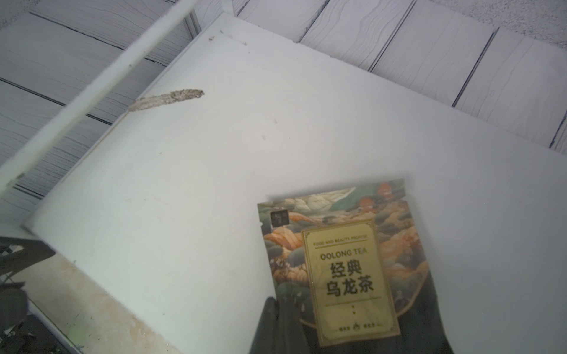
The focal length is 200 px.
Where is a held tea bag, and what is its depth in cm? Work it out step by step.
Location: (344, 261)
Opposite edges: (276, 296), (427, 261)
Span in pixels = sqrt((427 - 276)**2 + (296 - 261)**2) = 155 px
True span ~ 7.9 cm
Distance from the camera = focal length * true span / span in pixels = 200 * 7.9 / 155 = 10.2 cm
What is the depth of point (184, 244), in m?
0.110
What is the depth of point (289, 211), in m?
0.112
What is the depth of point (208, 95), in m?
0.142
